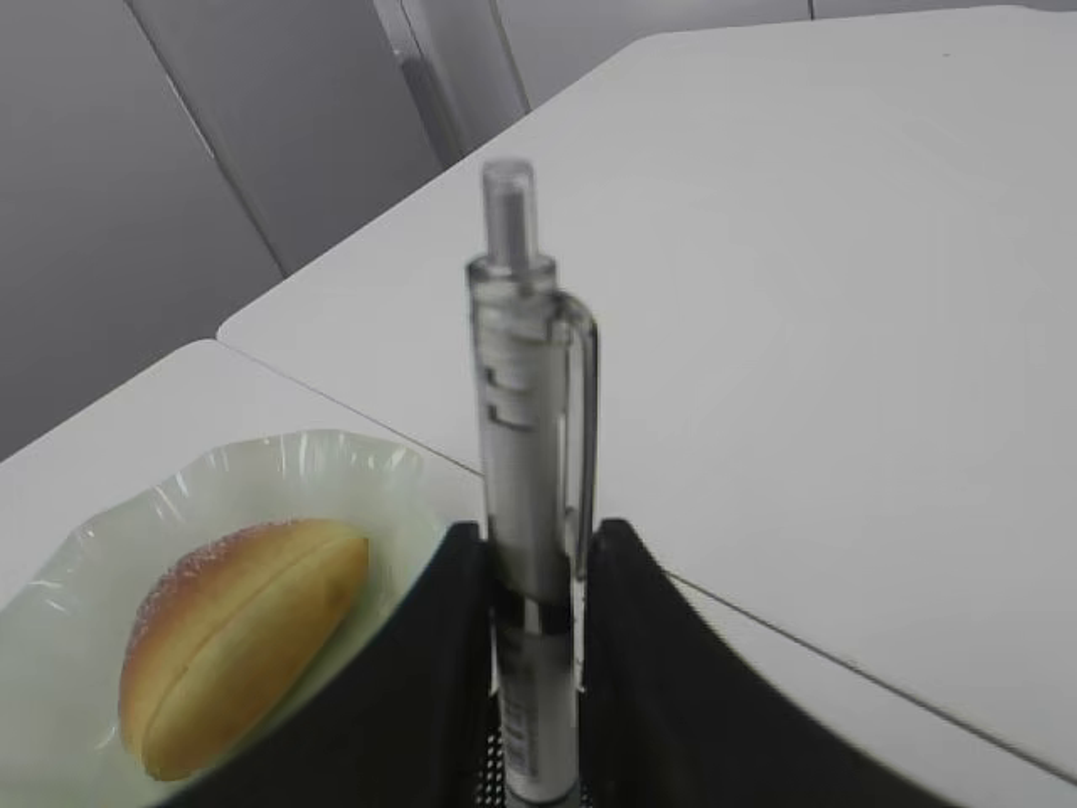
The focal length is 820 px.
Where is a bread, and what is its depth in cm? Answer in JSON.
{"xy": [234, 632], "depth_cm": 32.1}
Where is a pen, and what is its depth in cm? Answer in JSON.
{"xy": [525, 489], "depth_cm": 10.2}
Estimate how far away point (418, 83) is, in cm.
144.0
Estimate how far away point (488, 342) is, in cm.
9.6
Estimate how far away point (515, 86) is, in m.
1.240
